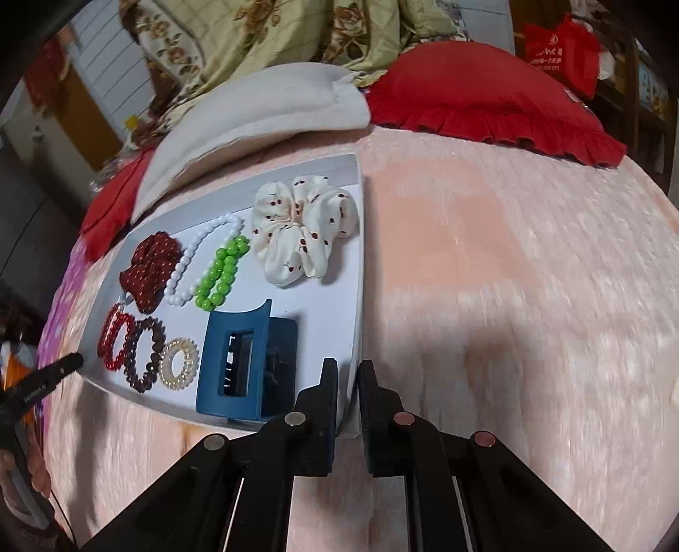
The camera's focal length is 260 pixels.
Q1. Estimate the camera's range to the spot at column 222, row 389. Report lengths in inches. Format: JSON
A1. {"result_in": 5.1}

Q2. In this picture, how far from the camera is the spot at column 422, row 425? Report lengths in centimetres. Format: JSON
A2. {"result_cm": 7.3}

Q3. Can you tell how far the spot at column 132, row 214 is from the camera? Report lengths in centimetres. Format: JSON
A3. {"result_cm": 34.4}

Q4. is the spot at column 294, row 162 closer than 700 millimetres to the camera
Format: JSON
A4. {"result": true}

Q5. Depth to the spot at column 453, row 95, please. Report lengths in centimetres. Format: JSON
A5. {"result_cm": 21.8}

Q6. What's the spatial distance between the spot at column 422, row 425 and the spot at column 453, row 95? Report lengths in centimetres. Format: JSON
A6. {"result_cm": 33.5}

